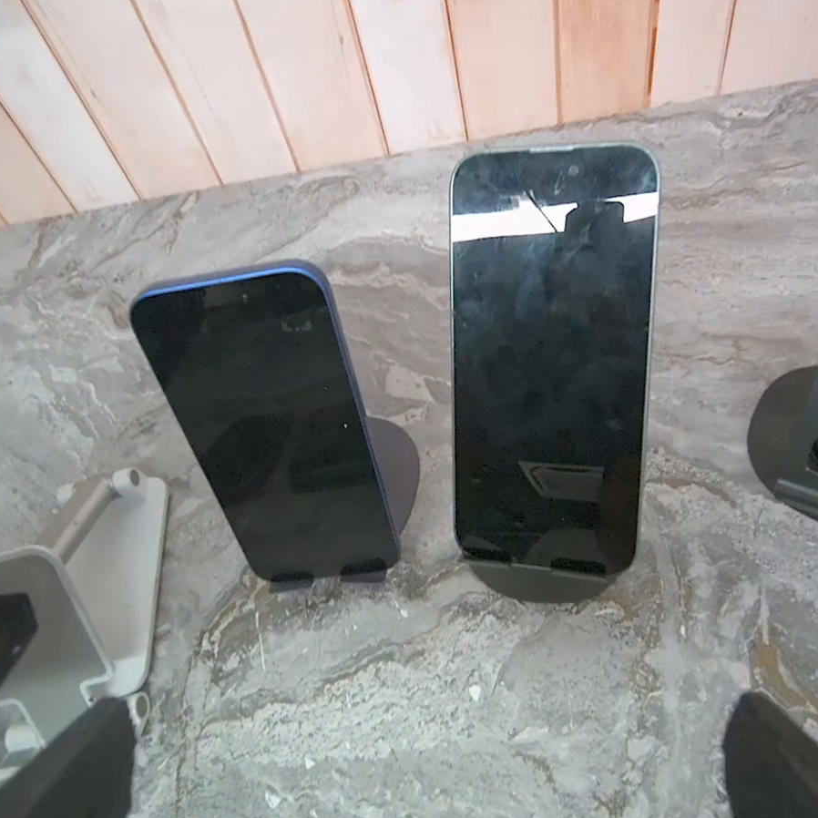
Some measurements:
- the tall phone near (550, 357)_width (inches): 2.7
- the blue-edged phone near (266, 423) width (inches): 2.8
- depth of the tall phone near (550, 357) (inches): 8.7
